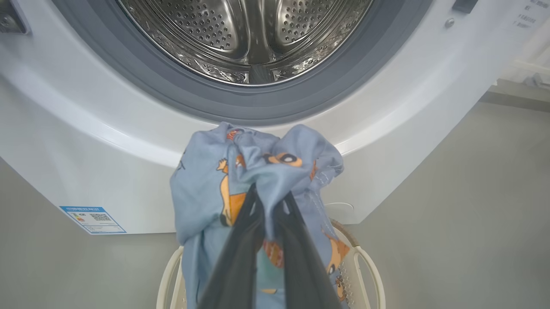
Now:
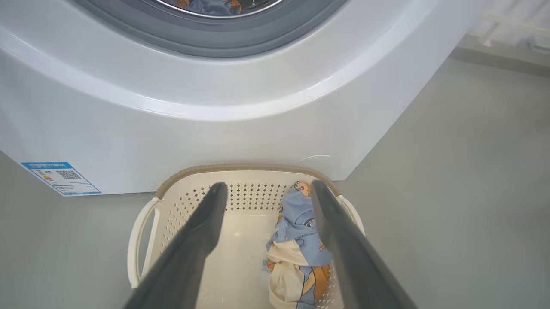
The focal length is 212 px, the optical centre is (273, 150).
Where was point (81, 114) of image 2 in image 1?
[124, 169]
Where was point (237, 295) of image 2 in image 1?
out of view
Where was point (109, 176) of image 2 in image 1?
[137, 219]
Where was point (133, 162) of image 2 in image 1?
[161, 208]
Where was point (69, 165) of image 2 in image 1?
[103, 210]
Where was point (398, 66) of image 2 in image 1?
[412, 131]
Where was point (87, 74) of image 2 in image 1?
[136, 138]
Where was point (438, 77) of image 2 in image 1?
hidden
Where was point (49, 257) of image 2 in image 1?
[72, 296]
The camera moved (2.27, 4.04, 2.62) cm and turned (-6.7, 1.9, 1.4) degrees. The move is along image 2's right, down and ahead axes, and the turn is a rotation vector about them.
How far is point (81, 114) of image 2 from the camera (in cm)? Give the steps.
Match in image 1: (124, 169)
Lens distortion: too large to triangulate
Estimated depth ≈ 23.9 cm
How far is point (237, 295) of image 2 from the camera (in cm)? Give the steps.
Match in image 1: out of view, so can't triangulate
Estimated depth ≈ 35.0 cm
